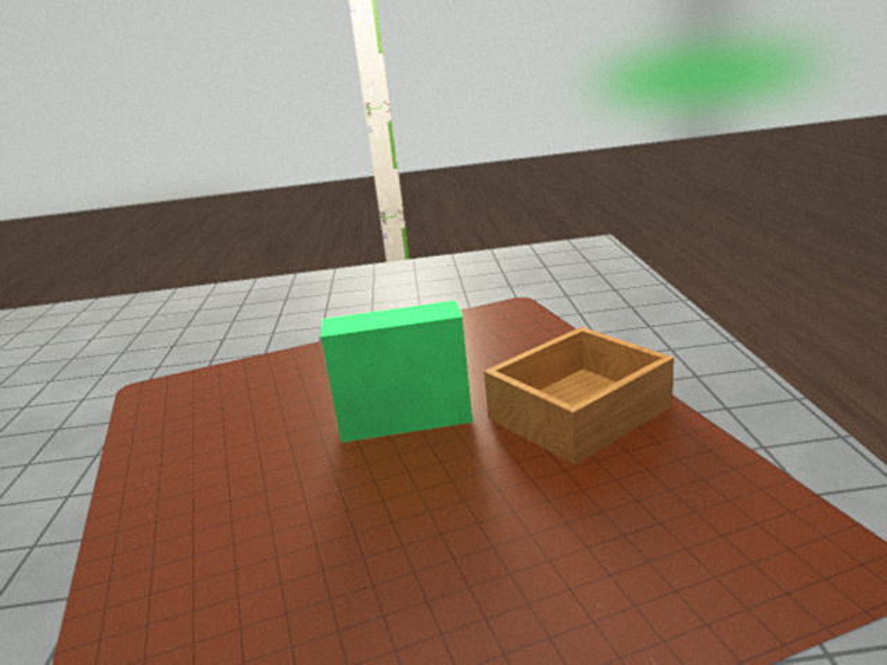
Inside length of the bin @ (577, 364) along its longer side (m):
0.065
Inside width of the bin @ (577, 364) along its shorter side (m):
0.054
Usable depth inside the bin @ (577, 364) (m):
0.024
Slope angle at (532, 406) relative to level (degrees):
90
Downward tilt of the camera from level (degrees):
23
